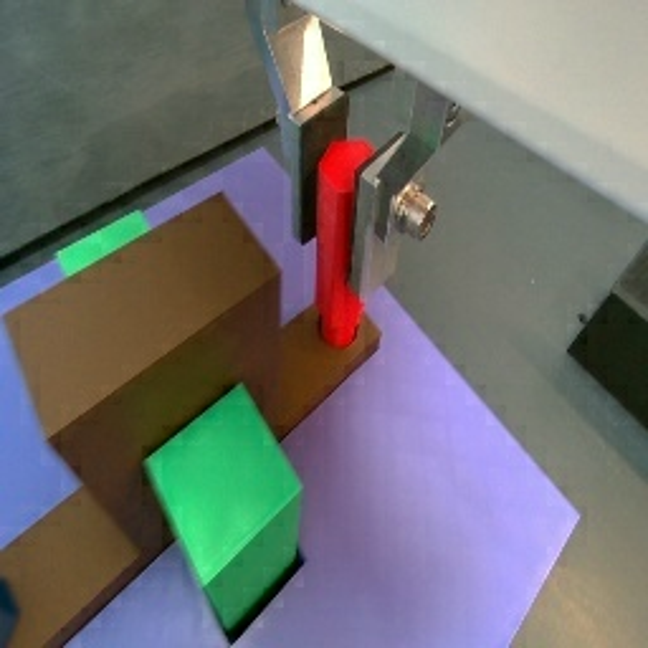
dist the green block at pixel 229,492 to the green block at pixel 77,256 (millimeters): 83
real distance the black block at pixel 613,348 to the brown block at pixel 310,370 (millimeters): 203
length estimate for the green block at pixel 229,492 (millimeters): 55
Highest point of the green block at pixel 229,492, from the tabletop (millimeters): 107
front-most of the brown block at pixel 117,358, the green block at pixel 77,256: brown block
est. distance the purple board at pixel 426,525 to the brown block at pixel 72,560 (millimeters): 128
